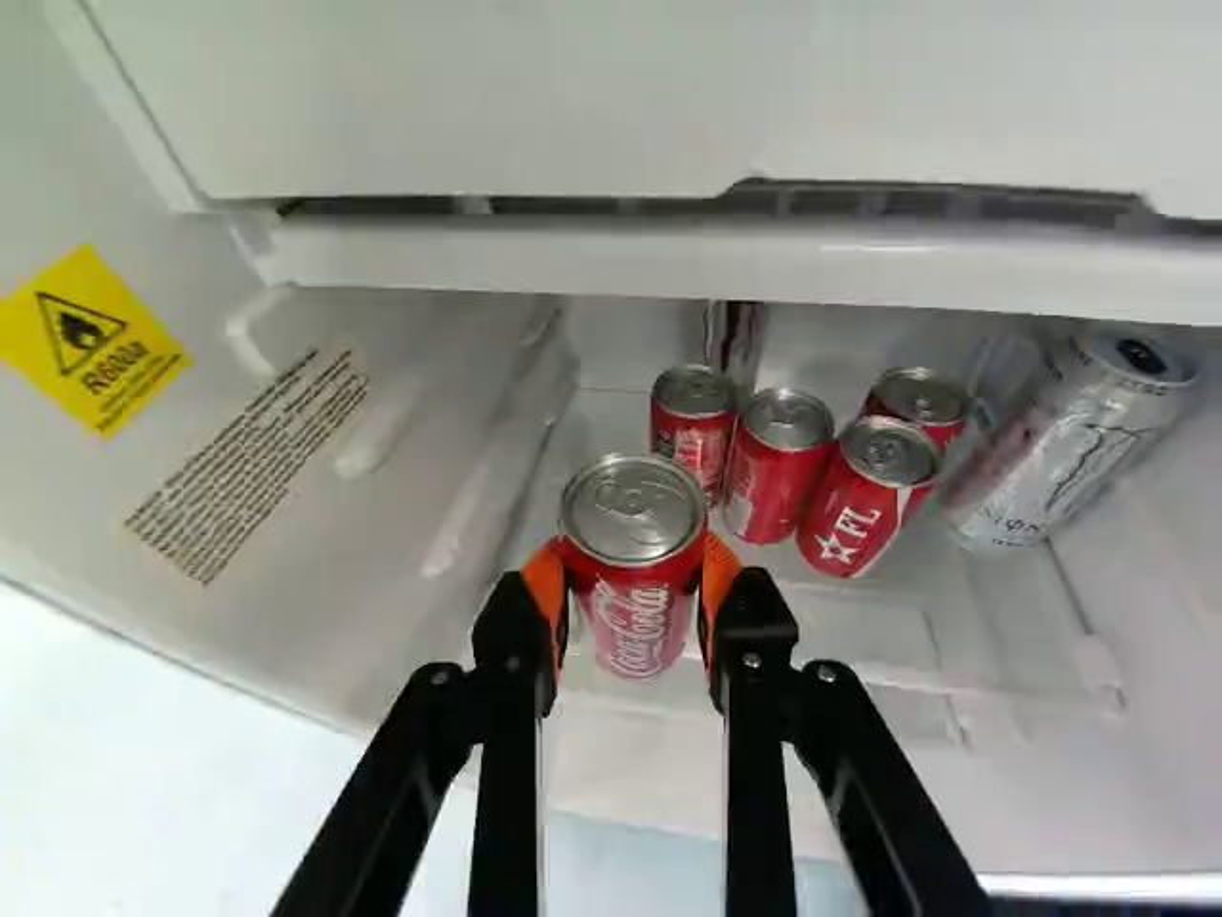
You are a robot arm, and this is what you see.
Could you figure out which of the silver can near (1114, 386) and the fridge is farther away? the silver can
